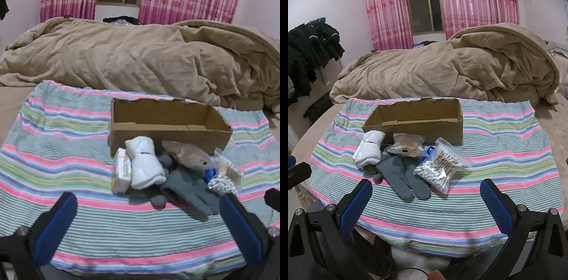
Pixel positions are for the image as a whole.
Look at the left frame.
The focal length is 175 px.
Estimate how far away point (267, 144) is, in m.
0.49
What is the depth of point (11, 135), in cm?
29.5
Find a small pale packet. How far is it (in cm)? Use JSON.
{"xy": [121, 171], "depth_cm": 25.9}
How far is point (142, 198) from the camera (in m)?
0.28
